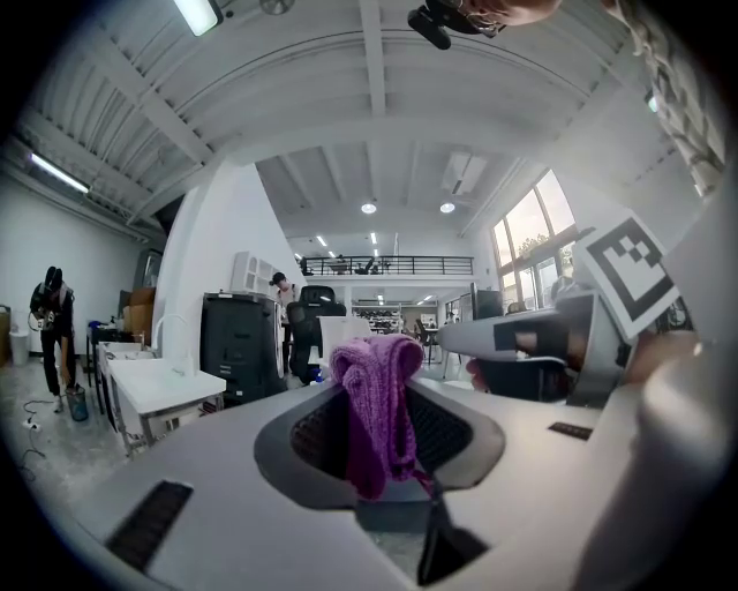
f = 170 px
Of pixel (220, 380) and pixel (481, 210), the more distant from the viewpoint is pixel (481, 210).
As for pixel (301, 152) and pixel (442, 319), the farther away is pixel (442, 319).
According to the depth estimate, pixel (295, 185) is 5.40 metres from the camera.
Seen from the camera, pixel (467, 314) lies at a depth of 2.04 metres.
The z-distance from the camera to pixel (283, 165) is 4.60 metres.
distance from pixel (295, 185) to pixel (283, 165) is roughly 0.87 metres
